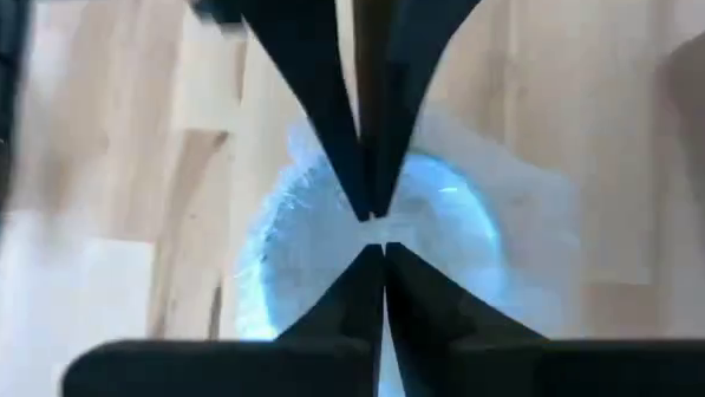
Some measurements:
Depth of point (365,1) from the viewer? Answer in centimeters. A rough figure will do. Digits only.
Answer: 11
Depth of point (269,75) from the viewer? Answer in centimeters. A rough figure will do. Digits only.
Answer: 25
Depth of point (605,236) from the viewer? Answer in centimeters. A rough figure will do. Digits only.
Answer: 24
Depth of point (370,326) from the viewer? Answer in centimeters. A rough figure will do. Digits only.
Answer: 6
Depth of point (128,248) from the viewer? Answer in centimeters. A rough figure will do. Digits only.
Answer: 24
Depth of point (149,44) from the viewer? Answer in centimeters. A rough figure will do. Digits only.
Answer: 26
